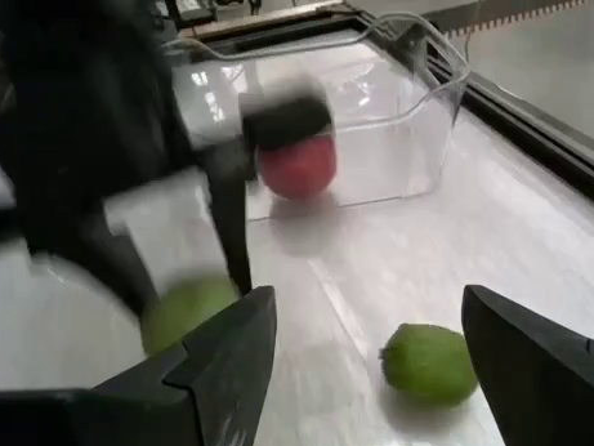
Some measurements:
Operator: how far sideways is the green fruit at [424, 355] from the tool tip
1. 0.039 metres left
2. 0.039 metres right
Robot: 2
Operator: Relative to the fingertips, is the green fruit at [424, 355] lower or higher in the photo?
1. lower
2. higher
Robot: 1
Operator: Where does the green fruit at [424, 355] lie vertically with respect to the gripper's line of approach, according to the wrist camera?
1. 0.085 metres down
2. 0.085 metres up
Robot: 1
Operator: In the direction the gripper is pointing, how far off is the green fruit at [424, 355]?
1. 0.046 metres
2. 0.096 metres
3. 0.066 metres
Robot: 2
